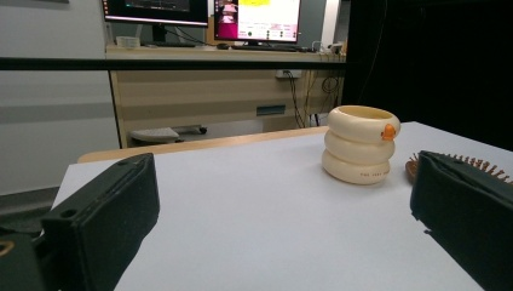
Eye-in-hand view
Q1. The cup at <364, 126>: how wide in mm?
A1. 96 millimeters

